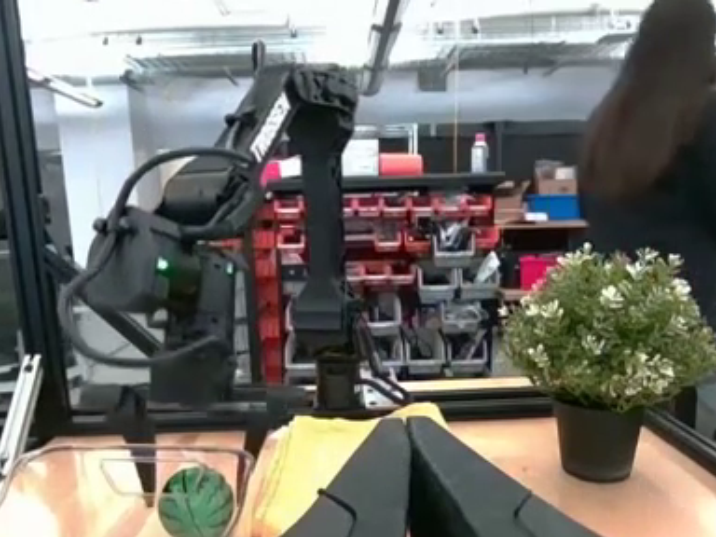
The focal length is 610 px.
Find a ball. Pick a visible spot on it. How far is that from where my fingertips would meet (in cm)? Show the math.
Where the fingertips would meet: at (402, 441), depth ≈ 10.9 cm
Ball: at (198, 493), depth ≈ 48.0 cm
Ahead = object depth - fingertip depth = 48.0 - 10.9 = 37.1 cm
Right of the fingertips ≈ -12.6 cm
Down from the fingertips ≈ 10.5 cm
Straight-line distance = sqrt(ahead^2 + right^2 + down^2) = sqrt(37.1^2 + (-12.6)^2 + 10.5^2) = 40.6 cm
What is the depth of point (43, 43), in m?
4.199
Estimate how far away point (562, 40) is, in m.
4.177
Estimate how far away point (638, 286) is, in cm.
51.6
